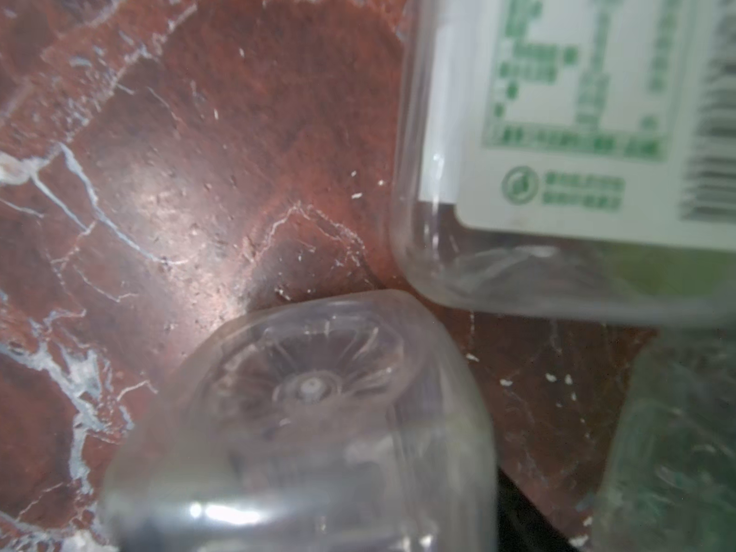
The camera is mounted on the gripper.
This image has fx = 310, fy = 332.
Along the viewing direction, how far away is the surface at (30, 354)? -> 0.089 m.
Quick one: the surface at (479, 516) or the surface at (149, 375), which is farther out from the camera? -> The surface at (149, 375).
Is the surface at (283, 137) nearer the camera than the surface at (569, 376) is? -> Yes.
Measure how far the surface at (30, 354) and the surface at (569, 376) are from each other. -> 0.171 m.
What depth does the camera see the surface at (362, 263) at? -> 0.093 m.
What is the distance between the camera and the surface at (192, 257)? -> 0.088 m.
